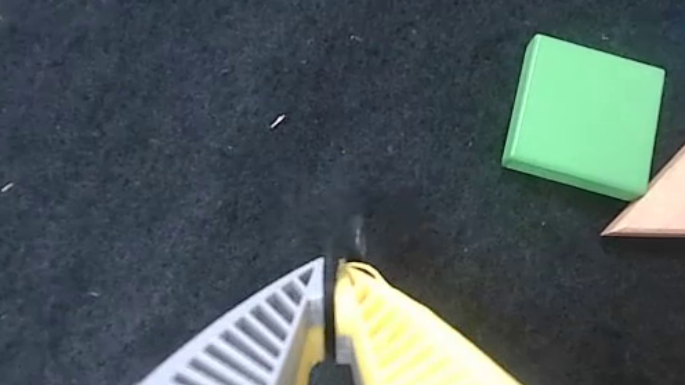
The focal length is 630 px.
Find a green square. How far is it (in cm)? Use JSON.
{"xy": [587, 104], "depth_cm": 15.6}
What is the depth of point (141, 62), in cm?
16.3
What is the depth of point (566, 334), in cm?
15.2
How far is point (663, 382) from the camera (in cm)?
15.0
